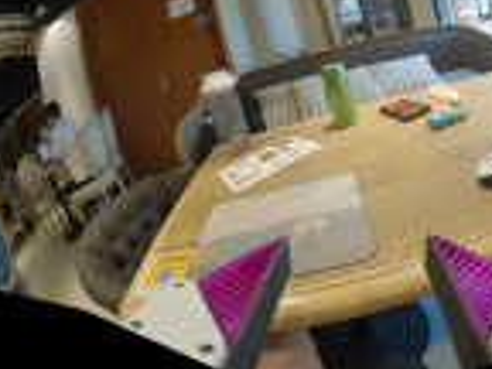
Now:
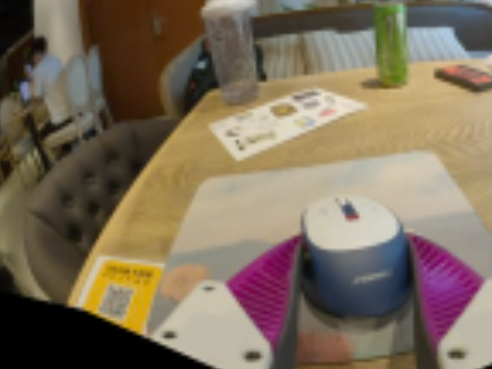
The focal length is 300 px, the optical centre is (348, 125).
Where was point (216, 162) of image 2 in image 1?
[223, 194]
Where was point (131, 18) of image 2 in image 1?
[137, 79]
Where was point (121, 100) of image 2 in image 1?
[137, 156]
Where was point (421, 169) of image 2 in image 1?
[342, 184]
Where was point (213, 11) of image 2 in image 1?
[208, 90]
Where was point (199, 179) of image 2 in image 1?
[213, 205]
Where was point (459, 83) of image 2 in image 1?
[395, 116]
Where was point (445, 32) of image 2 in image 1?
[419, 60]
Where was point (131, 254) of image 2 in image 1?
[174, 250]
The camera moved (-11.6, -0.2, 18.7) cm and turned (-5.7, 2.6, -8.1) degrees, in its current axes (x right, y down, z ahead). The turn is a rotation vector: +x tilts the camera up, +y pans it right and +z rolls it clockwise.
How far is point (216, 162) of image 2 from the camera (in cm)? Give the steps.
Same point in image 1: (223, 194)
Lens distortion: too large to triangulate
Estimated depth ≈ 34.8 cm
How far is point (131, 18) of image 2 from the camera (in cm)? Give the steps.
Same point in image 1: (137, 79)
Lens distortion: too large to triangulate
Estimated depth ≈ 240.0 cm
